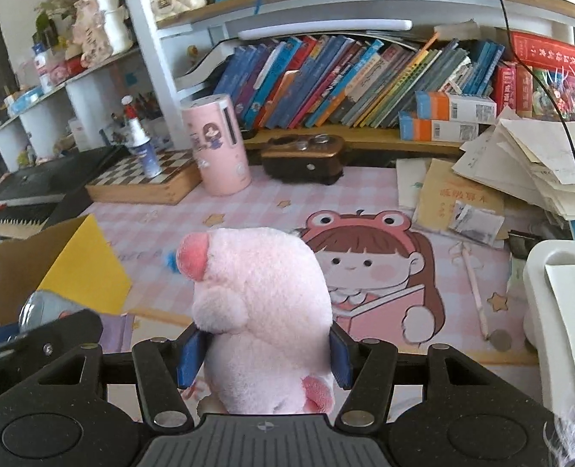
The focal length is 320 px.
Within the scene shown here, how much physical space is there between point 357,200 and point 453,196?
143 mm

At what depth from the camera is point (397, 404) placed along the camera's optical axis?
216 millimetres

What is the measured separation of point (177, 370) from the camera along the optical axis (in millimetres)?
88

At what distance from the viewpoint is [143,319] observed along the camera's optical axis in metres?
0.335

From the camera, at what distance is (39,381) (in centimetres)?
5.4

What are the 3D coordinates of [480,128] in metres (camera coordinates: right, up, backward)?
(0.337, 0.185, -0.462)

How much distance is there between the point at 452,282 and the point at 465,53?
408 mm

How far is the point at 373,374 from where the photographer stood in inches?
2.89

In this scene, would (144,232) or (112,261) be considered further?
(144,232)

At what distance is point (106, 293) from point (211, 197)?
0.261m

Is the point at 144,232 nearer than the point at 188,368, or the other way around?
the point at 188,368

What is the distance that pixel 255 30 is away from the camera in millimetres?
480

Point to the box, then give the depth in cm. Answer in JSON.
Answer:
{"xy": [74, 261], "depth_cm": 27.8}

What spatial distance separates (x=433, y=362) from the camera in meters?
0.075

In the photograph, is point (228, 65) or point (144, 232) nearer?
point (144, 232)

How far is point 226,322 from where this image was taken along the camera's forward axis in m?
0.111

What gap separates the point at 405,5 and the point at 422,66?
0.153 meters

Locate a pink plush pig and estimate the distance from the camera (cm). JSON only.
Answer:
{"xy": [262, 304], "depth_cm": 11.4}

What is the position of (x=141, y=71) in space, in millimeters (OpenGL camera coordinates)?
(-461, 537, -862)
